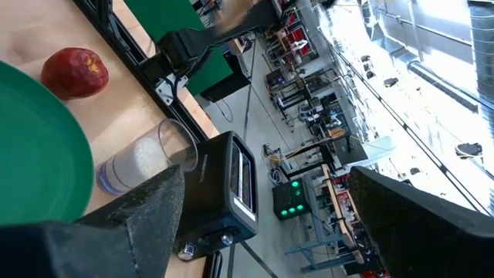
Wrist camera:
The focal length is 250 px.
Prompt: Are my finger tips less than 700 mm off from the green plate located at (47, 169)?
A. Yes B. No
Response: A

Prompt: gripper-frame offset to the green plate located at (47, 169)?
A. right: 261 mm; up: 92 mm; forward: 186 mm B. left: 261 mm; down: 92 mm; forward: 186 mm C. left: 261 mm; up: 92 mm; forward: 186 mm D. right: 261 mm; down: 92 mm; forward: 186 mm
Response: B

